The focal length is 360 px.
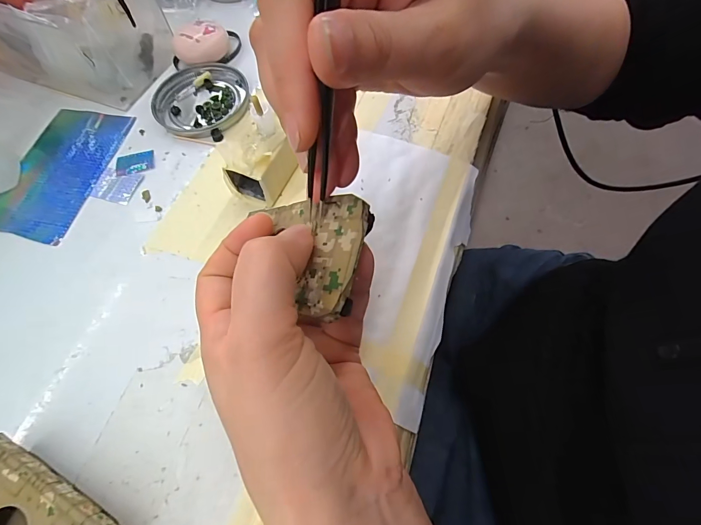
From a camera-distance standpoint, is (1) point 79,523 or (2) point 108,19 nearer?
(1) point 79,523

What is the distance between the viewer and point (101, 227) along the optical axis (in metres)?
0.26

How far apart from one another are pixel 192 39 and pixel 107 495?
336 mm

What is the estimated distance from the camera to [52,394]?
0.691ft

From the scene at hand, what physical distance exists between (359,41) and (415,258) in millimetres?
147

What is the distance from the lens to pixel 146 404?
0.678 feet

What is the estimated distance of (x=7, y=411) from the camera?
8.18 inches

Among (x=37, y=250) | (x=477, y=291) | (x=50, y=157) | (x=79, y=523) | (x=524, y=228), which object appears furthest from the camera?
(x=524, y=228)

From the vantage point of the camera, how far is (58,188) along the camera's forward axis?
27.8cm

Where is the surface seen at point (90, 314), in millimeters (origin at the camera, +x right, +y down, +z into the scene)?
(-166, 33, 232)

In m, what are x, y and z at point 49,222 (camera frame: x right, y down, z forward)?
(-0.220, -0.030, 0.266)

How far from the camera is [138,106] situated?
31.1 centimetres

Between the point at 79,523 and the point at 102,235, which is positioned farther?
the point at 102,235

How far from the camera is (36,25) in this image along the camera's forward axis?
9.98 inches

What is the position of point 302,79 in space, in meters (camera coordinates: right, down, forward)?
(-0.015, -0.056, 0.111)

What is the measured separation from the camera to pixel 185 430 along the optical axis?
0.20 m

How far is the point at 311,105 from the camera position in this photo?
11.5 cm

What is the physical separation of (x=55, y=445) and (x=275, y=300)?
18.7cm

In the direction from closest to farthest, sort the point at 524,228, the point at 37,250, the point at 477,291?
the point at 37,250 → the point at 477,291 → the point at 524,228

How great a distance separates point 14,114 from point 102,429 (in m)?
0.30

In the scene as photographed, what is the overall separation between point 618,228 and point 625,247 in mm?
60

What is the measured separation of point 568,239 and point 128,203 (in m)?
1.16

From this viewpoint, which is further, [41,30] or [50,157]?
[50,157]
